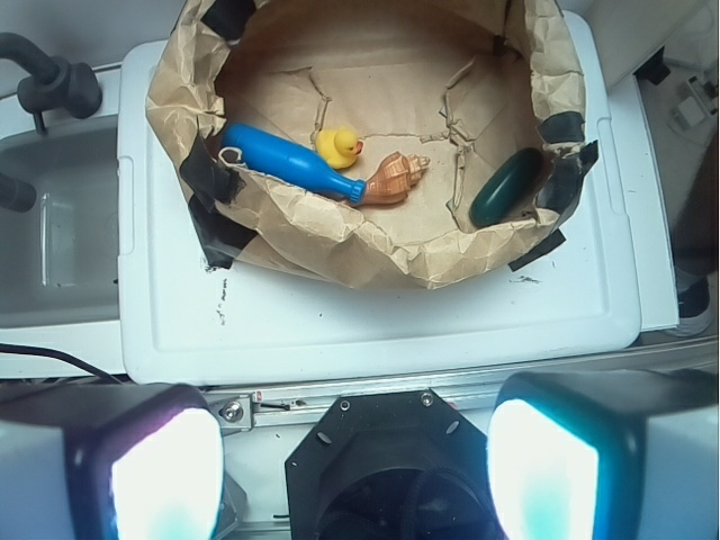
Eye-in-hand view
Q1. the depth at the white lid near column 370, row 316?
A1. Somewhere near 28.9 centimeters.

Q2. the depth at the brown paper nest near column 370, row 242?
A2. Somewhere near 18.9 centimeters.

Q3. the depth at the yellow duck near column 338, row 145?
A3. Somewhere near 28.6 centimeters.

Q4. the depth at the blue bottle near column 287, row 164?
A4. Somewhere near 27.4 centimeters.

